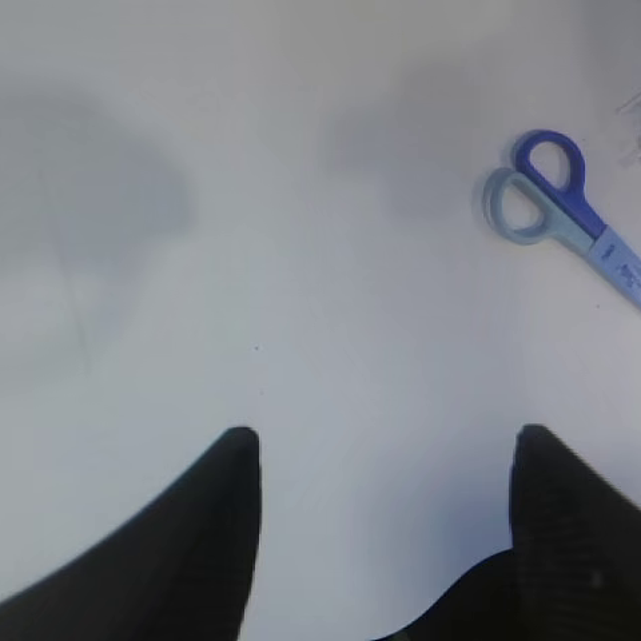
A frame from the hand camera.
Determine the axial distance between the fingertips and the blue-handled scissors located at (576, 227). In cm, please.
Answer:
around 16.8 centimeters
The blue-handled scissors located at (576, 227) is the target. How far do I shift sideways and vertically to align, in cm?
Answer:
right 8.1 centimeters / up 0.2 centimeters
